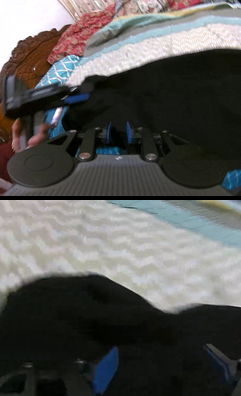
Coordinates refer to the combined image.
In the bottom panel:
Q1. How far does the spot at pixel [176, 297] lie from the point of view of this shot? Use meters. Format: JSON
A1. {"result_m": 0.284}

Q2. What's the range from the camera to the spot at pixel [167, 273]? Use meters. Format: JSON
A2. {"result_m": 0.311}

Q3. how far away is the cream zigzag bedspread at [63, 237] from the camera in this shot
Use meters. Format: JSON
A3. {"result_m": 0.279}

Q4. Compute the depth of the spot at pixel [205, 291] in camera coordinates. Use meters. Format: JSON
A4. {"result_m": 0.315}

